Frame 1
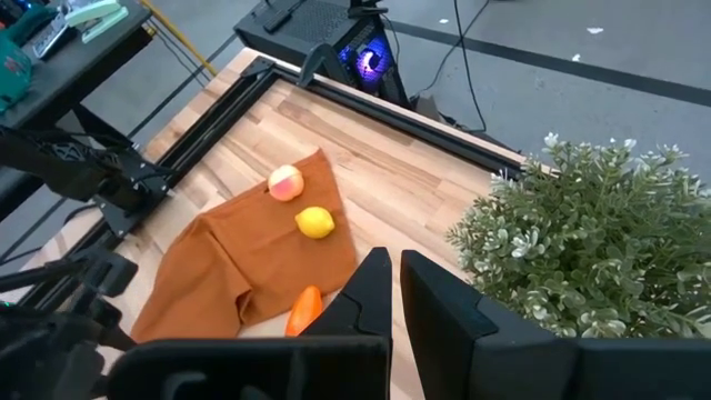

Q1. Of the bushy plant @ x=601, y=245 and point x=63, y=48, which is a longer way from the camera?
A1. point x=63, y=48

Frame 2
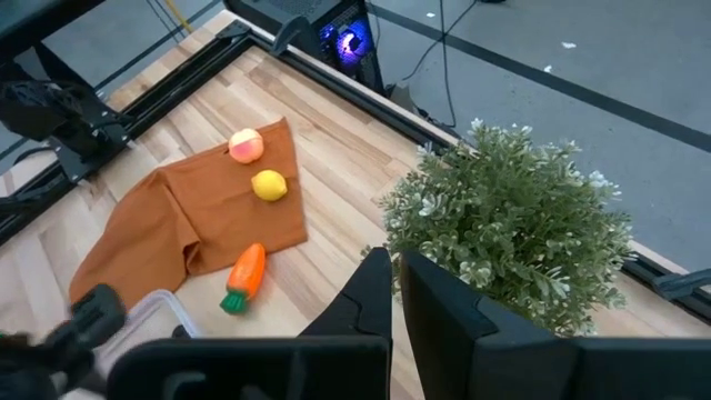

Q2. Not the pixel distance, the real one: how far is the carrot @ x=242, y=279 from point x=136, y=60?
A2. ~2.627 m

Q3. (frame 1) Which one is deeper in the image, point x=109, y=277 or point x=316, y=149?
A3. point x=316, y=149

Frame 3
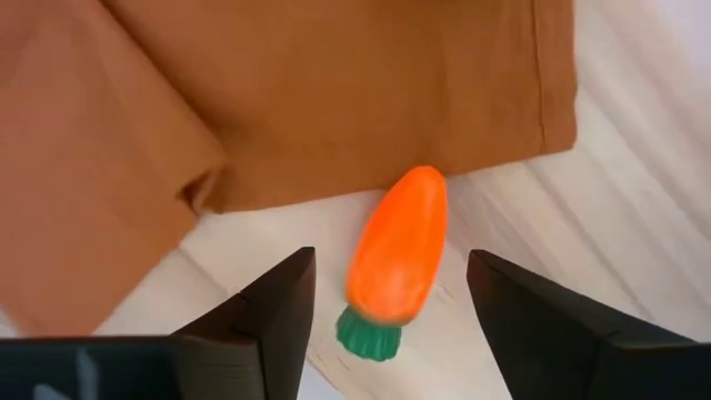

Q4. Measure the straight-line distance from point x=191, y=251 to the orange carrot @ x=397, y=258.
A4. ~0.118 m

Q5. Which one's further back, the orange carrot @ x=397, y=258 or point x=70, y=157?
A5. point x=70, y=157

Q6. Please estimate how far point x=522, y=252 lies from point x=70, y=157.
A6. ~0.232 m

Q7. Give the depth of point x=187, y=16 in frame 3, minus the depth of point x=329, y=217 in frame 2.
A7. -0.348 m

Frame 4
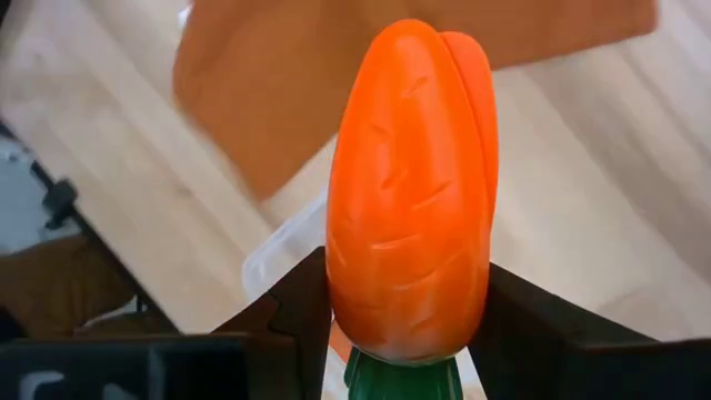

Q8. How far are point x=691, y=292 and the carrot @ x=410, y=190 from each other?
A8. ~0.311 m

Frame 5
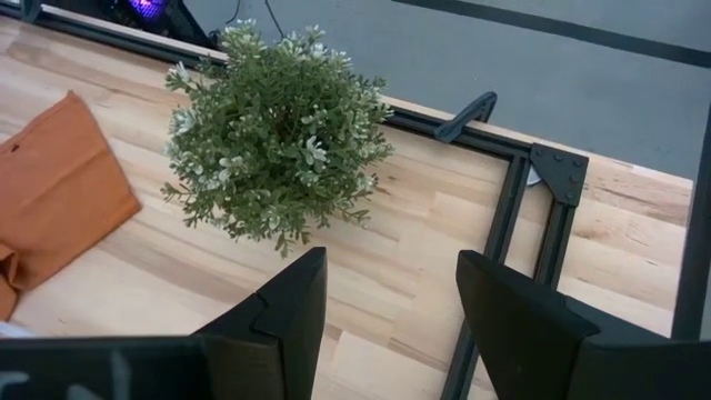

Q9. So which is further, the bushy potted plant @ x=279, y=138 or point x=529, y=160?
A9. point x=529, y=160

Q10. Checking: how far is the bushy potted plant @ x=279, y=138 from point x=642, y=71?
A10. ~1.647 m

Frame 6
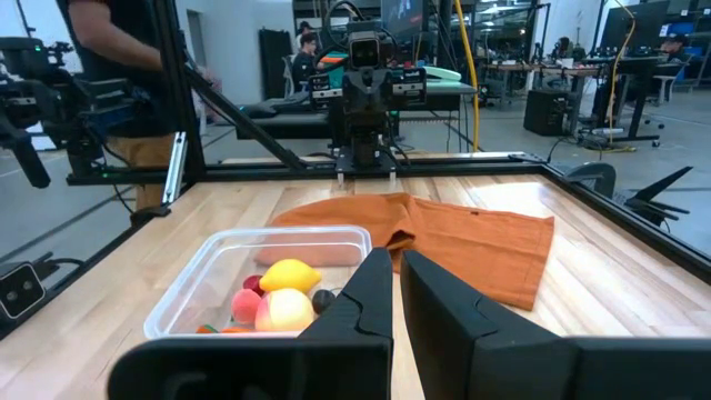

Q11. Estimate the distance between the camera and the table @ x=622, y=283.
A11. ~0.397 m

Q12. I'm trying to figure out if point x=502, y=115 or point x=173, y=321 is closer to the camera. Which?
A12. point x=173, y=321

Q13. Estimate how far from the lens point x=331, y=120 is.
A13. ~1.050 m

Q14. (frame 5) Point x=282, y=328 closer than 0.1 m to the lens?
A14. yes

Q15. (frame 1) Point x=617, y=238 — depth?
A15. ~0.200 m

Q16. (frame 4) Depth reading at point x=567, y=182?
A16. ~0.263 m

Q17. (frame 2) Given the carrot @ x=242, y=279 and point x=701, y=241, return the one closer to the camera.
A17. the carrot @ x=242, y=279

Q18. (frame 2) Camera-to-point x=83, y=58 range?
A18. ~2.608 m

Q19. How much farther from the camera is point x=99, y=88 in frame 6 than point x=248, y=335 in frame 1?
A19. 0.225 m

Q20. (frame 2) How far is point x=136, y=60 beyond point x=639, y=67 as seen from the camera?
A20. ~0.972 m

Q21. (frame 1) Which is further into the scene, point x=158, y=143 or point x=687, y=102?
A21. point x=687, y=102

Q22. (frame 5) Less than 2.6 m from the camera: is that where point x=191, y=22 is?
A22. yes

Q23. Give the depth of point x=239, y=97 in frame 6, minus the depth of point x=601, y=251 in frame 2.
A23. 4.088 m

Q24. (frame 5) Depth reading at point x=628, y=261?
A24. ~0.380 m

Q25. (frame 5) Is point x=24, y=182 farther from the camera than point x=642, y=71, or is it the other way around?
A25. point x=642, y=71

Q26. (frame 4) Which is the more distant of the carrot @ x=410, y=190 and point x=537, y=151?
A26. point x=537, y=151

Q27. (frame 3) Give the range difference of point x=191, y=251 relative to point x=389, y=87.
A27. ~0.043 m

